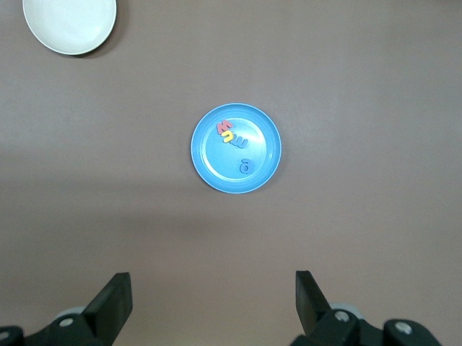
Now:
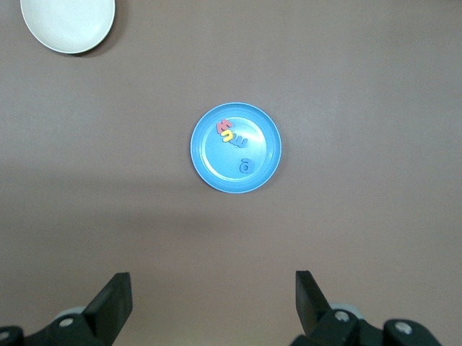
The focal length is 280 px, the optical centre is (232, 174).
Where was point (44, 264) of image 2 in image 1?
[44, 264]
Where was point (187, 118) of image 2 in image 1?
[187, 119]
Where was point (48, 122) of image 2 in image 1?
[49, 122]
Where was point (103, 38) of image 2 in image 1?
[104, 40]
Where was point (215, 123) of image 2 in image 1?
[215, 124]
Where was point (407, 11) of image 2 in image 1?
[405, 14]
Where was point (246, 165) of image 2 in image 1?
[246, 165]
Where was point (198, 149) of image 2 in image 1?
[199, 150]
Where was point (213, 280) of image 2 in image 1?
[213, 281]
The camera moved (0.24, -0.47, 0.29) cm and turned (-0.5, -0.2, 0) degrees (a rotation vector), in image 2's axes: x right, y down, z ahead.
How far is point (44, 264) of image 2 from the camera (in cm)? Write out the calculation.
In image 1: (44, 264)
Lens distortion: small
With the camera's turn undone = (44, 264) rotated by (0.5, 0.2, 0) degrees = (46, 261)
Shift in y = 261 - 264 = -3 px, too small to triangulate
Depth ≈ 66.8 cm
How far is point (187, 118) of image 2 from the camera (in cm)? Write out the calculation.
In image 1: (187, 119)
Lens distortion: small
With the camera's turn undone = (187, 119) rotated by (0.5, 0.2, 0) degrees = (188, 116)
Shift in y = 116 - 118 = -2 px, too small to triangulate
Depth ≈ 62.7 cm
